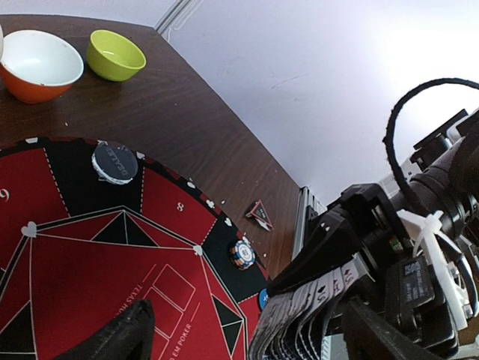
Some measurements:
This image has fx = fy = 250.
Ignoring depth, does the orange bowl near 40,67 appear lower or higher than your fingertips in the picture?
In the picture, the orange bowl near 40,67 appears higher than the fingertips.

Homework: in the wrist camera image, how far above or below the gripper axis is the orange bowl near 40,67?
You need 13.4 cm up.

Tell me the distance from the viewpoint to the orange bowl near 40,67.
22.9 cm or so.

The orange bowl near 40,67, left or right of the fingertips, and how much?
Around 27.7 cm left.

